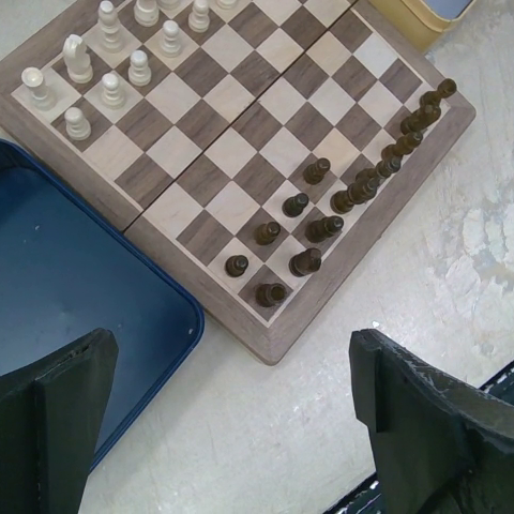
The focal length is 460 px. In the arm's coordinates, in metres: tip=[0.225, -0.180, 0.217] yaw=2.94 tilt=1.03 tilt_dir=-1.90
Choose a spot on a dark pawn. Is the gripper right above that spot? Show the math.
Dark pawn: pixel (323, 227)
Going straight down, the gripper lands at: (198, 344)
Gap right in the picture ≈ 0.087 m
Gap up in the picture ≈ 0.083 m
Picture right, in the arm's axes = (cos(yaw), sin(yaw)) = (cos(2.94), sin(2.94)) = (-0.980, 0.200)
Picture up, in the arm's axes = (-sin(yaw), cos(yaw)) = (-0.200, -0.980)
Move = gap right × picture right + gap up × picture up = 0.087 × (-0.980, 0.200) + 0.083 × (-0.200, -0.980) = (-0.102, -0.064) m
New position = tip + move = (0.225, -0.180) + (-0.102, -0.064) = (0.123, -0.244) m
Length of the move = √((-0.102)² + (-0.064)²) = 0.120 m
Lined up (within 0.02 m)? 0.120 ≥ 0.02, so no
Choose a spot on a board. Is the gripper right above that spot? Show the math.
Board: pixel (187, 163)
Going straight down, the gripper lands at: (198, 344)
Gap right in the picture ≈ -0.010 m
Gap up in the picture ≈ 0.130 m
Picture right, in the arm's axes = (cos(yaw), sin(yaw)) = (cos(2.94), sin(2.94)) = (-0.980, 0.200)
Picture up, in the arm's axes = (-sin(yaw), cos(yaw)) = (-0.200, -0.980)
Move = gap right × picture right + gap up × picture up = -0.010 × (-0.980, 0.200) + 0.130 × (-0.200, -0.980) = (-0.016, -0.129) m
New position = tip + move = (0.225, -0.180) + (-0.016, -0.129) = (0.209, -0.309) m
Length of the move = √((-0.016)² + (-0.129)²) = 0.130 m
Lined up (within 0.02 m)? 0.130 ≥ 0.02, so no
